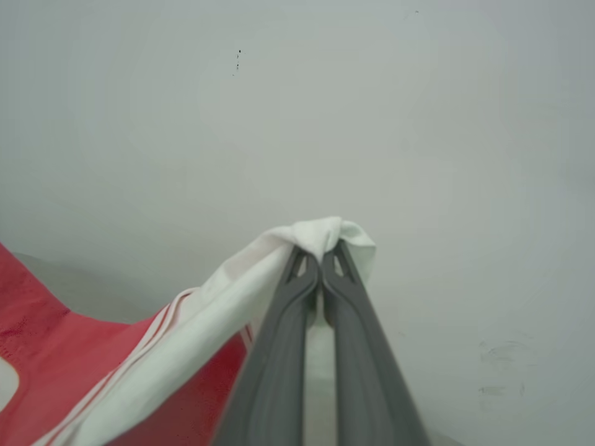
depth to point (239, 120) (cm) = 60.6
depth to point (431, 46) (cm) = 46.5
camera-to-point (494, 91) distance (cm) = 44.7
point (474, 16) or point (33, 91) in front = point (474, 16)
point (209, 207) camera range (cm) = 67.7
measured depth of point (459, 184) (cm) = 49.7
point (209, 207) to point (431, 46) dist (cm) = 52.4
